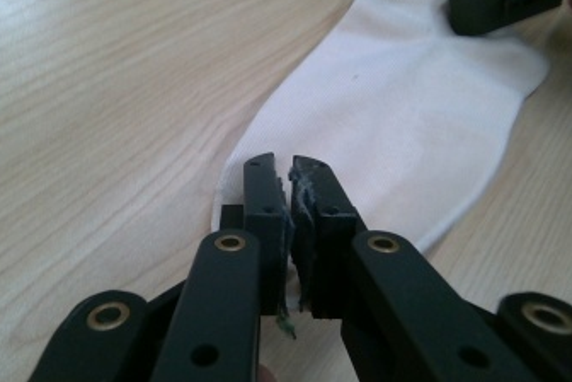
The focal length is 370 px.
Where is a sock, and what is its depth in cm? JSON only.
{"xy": [395, 104], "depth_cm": 14.3}
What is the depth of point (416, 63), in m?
0.16
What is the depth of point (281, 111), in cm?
12.2
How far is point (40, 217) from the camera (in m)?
0.10
